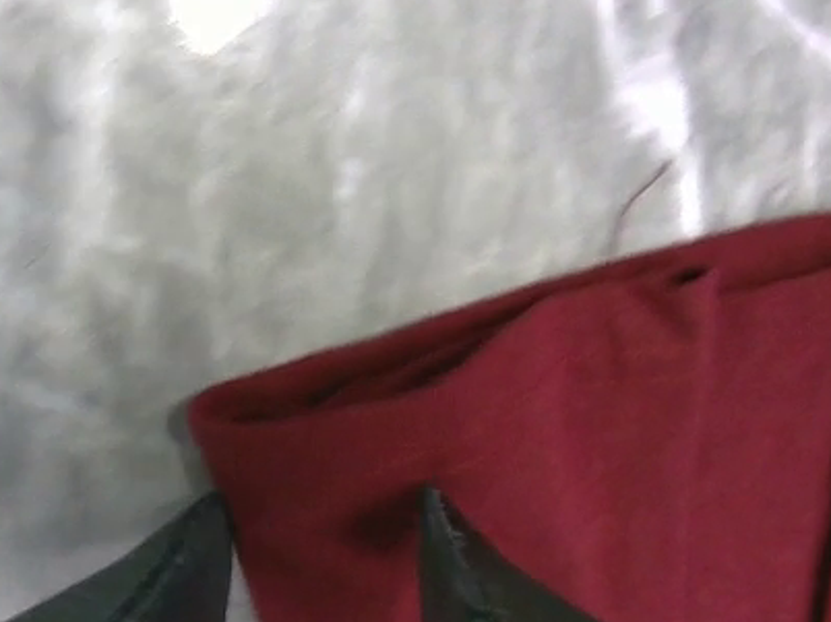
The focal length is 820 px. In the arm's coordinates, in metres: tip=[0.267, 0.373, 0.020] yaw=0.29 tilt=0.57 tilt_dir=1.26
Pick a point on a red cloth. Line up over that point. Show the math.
Red cloth: at (726, 434)
Going straight down, the gripper lands at: (319, 508)
Error right in the picture: about 0.095 m
Error up in the picture: about -0.002 m
Picture right, in the arm's axes = (cos(yaw), sin(yaw)) = (cos(0.29), sin(0.29)) = (0.958, 0.286)
Picture up, in the arm's axes = (-sin(yaw), cos(yaw)) = (-0.286, 0.958)
Move = error right * picture right + error up * picture up = 0.095 * (0.958, 0.286) + (-0.002) * (-0.286, 0.958) = (0.092, 0.025) m
Goal = tip + move = (0.267, 0.373) + (0.092, 0.025) = (0.359, 0.398) m
Length of the move = sqrt(0.092^2 + 0.025^2) = 0.095 m
Lined up before the move (within 0.02 m)? 0.095 >= 0.02, so no
